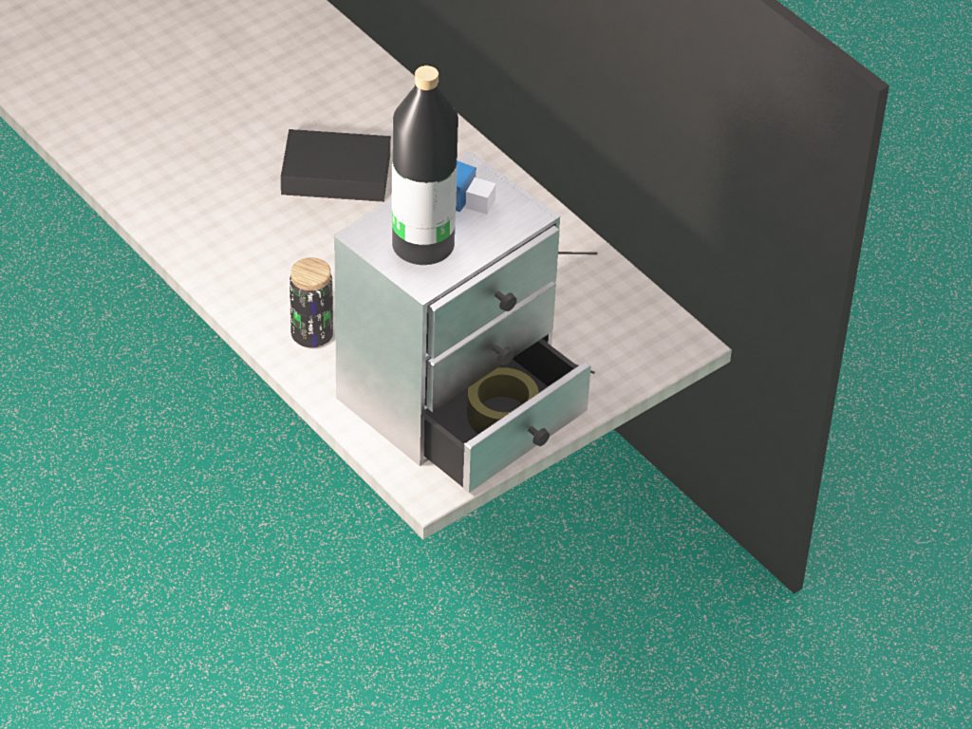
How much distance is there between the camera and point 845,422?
17.315ft

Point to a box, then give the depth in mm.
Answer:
(335,165), 4554 mm

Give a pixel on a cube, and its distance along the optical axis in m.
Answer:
(480, 196), 4.039 m

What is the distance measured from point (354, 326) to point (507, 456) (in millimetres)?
291

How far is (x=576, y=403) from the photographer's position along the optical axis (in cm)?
420.9

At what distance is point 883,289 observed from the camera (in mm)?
5524

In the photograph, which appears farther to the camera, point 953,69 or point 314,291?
point 953,69

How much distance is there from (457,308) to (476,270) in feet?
0.198

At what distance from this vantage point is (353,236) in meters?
4.020

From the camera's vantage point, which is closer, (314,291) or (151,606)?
(314,291)

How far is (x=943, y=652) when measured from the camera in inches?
193.41

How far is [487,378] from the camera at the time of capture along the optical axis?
13.834 feet

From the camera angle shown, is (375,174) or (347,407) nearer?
(347,407)

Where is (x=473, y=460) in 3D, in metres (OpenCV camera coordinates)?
(-0.018, 0.137, 4.081)

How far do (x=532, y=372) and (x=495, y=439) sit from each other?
0.728 ft

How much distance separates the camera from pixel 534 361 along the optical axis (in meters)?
4.266

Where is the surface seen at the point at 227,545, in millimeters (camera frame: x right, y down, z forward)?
(-454, 317, 5030)

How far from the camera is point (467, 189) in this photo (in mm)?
4055

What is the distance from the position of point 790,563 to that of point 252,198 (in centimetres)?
115.4
